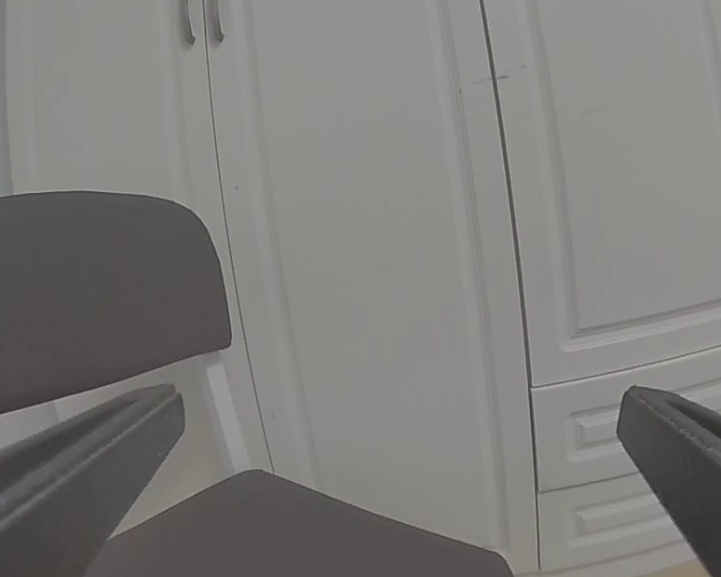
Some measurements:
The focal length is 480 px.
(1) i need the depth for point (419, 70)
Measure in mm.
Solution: roughly 594 millimetres
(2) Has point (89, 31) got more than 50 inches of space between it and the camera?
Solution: no
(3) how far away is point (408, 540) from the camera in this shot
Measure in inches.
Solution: roughly 18.1 inches
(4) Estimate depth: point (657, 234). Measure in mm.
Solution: roughly 613 millimetres
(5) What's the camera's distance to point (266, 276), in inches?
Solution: roughly 27.3 inches
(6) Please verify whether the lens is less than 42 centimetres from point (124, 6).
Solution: no
